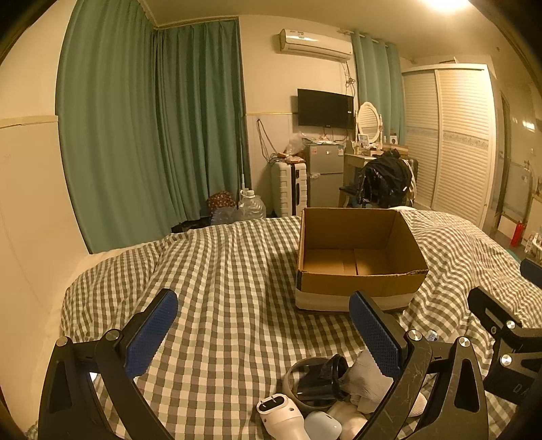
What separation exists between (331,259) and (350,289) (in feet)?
0.547

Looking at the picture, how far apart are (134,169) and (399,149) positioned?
263.5 cm

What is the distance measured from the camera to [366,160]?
190.3cm

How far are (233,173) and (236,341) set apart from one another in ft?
7.266

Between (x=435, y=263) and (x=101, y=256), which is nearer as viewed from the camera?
(x=435, y=263)

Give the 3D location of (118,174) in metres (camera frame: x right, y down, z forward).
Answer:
(-0.845, -0.336, 0.977)

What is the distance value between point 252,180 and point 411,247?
210.3cm

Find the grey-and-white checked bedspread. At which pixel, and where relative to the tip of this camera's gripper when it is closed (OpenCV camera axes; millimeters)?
(216,287), offset (-73, 55, 191)

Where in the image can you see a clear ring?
(316, 379)

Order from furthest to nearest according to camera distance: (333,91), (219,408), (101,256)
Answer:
(333,91) → (101,256) → (219,408)

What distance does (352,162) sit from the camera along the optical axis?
82.97 inches

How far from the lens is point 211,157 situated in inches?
85.59

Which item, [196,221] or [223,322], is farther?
[196,221]

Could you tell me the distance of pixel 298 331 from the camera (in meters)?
0.314

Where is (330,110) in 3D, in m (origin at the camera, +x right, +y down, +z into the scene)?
(0.781, -1.398, 2.018)

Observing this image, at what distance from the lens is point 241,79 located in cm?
177.9

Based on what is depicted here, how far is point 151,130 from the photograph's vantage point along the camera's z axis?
1.610m

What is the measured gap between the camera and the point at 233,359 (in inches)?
8.76

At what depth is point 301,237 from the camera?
1.165 feet
